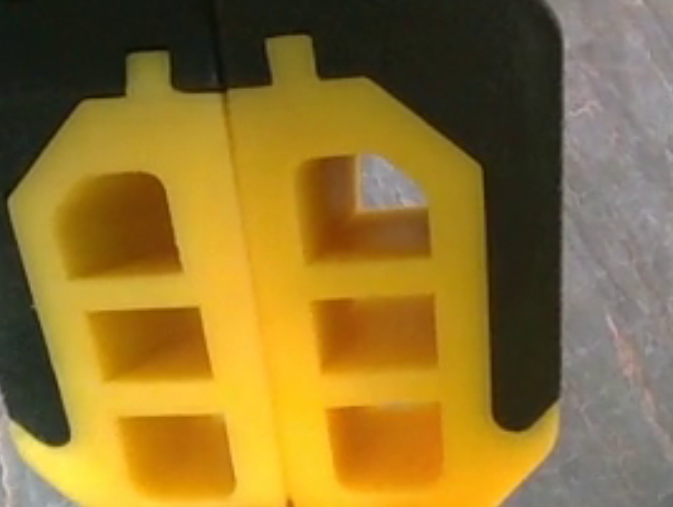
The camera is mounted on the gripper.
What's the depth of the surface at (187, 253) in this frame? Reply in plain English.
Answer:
It's about 8.4 cm away.
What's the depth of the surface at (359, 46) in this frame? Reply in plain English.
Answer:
It's about 7.5 cm away.
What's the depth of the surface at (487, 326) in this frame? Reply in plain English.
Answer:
It's about 8.5 cm away.
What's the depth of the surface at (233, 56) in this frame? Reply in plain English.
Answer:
It's about 7.6 cm away.
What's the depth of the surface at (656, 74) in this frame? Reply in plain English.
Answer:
It's about 59.5 cm away.
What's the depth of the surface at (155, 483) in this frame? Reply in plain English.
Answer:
It's about 9.7 cm away.
